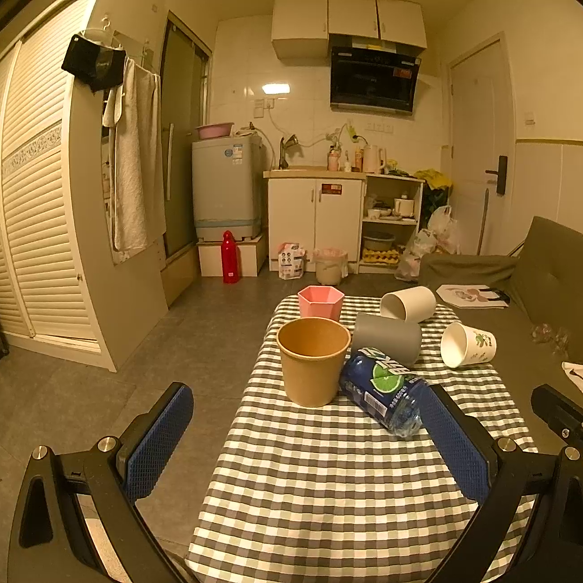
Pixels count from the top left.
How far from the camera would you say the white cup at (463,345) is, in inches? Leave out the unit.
15.1
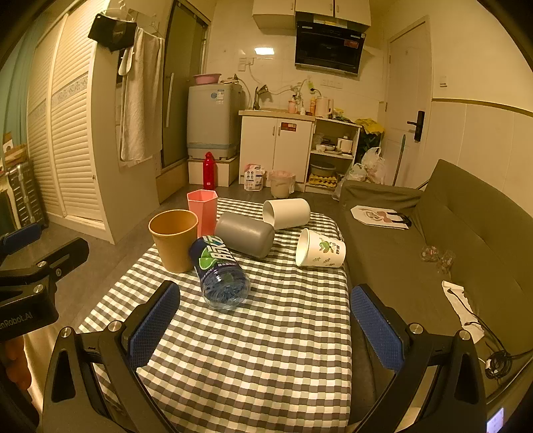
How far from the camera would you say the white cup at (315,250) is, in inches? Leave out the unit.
13.7
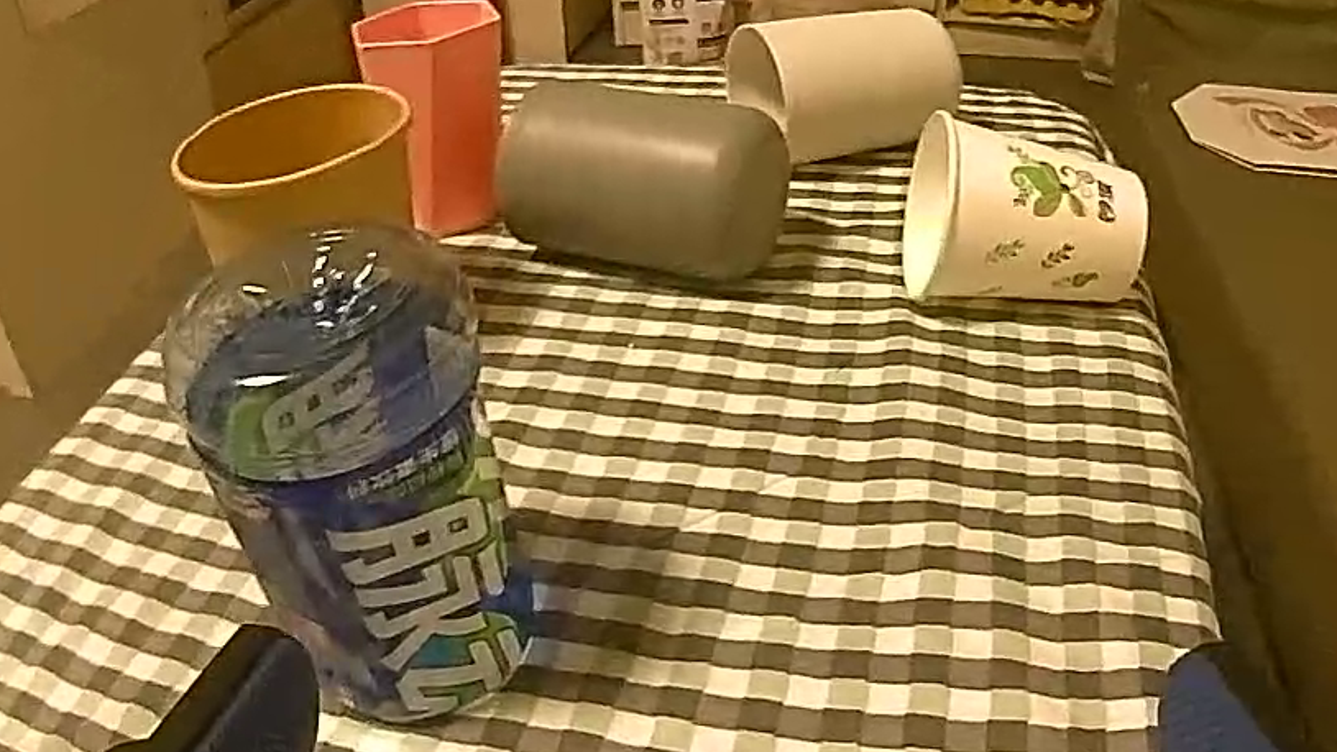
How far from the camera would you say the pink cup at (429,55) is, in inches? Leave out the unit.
15.2
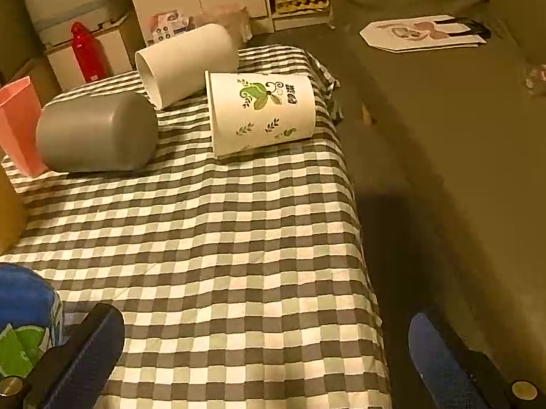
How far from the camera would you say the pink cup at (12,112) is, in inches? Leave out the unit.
11.6
